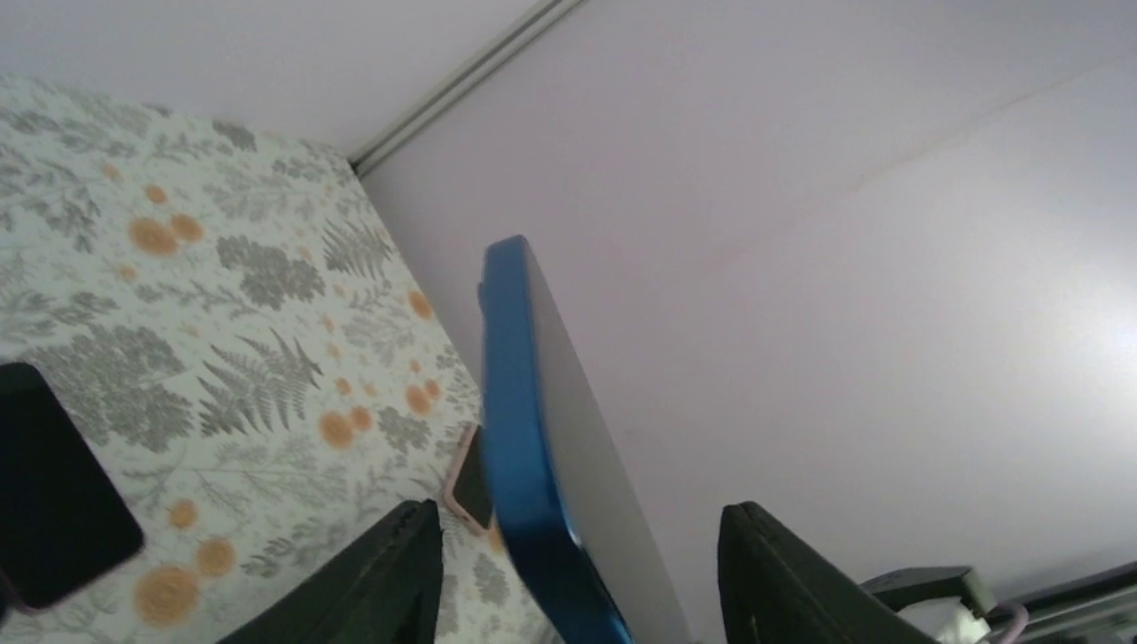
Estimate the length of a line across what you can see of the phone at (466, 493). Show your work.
Physical span ≈ 10.4 cm
Edge pixels: (459, 447), (472, 532)
Span in the image = √((472 − 459)² + (532 − 447)²) = 86 px
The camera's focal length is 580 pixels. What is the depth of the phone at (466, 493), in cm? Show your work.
Distance = focal length × physical span ÷ span in the image = 580 × 10.4 ÷ 86 = 70.1 cm
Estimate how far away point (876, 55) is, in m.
0.72
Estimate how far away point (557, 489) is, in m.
0.06
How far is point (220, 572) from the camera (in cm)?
41.6
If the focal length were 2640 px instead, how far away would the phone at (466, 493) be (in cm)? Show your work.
Distance = focal length × physical span ÷ span in the image = 2640 × 10.4 ÷ 86 = 319.3 cm
